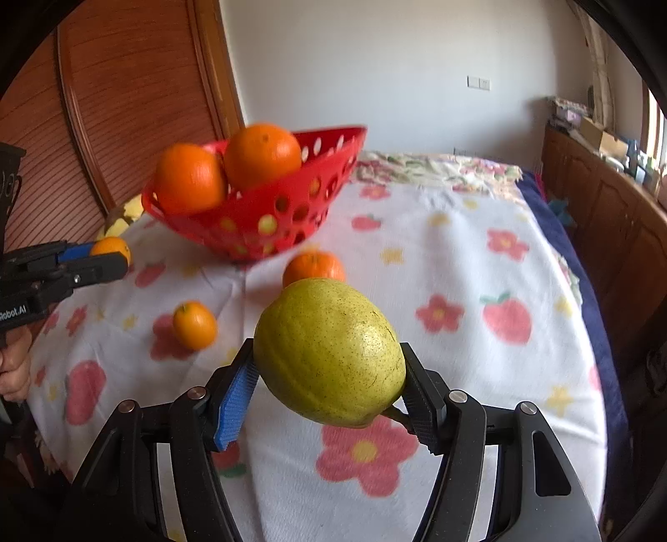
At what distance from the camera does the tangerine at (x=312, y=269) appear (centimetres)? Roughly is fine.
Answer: Maybe 18 cm.
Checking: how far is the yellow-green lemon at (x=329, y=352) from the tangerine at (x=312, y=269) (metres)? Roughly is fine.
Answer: ~0.10 m
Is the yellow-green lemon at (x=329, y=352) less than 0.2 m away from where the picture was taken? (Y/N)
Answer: Y.
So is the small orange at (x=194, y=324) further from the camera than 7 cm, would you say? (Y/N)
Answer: Y.
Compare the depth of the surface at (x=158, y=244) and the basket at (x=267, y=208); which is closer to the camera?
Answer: The closer one is the basket at (x=267, y=208).
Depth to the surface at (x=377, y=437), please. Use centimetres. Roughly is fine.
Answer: Somewhere near 12 cm.
